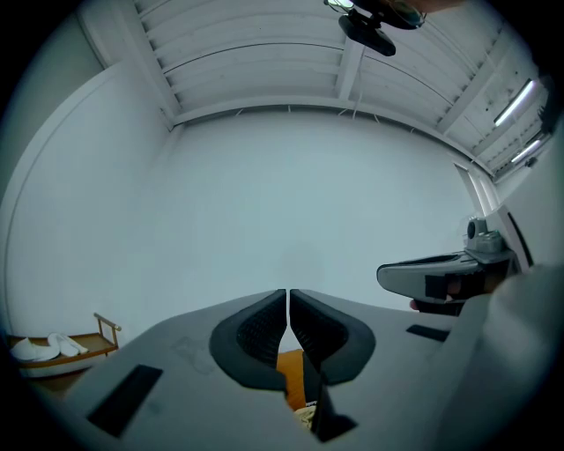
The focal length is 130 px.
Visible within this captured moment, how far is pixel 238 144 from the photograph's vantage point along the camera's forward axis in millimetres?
1005

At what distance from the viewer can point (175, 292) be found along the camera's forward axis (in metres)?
0.622

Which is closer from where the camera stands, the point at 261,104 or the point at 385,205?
the point at 385,205

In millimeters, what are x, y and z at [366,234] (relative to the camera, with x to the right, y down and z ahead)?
(533, 64, 781)

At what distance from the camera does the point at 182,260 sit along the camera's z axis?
2.266ft

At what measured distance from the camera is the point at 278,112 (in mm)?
1168

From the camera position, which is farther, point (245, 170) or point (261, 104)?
point (261, 104)

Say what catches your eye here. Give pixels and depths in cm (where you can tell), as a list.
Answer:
- wooden rack (93,342)
- plain white wall (292,195): 85.9 cm

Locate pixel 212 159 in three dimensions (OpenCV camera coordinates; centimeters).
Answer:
(-58.1, -53.4, 95.1)

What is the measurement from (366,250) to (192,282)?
1.068 m

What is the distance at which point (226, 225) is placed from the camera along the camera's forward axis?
2.561 feet

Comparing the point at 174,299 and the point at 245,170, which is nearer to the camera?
the point at 174,299

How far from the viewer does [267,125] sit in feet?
3.578

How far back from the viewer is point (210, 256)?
0.714m

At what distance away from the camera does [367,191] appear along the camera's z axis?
0.884 meters

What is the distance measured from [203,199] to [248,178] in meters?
0.354

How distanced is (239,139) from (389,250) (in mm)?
1473

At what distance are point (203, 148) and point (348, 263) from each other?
147.2cm
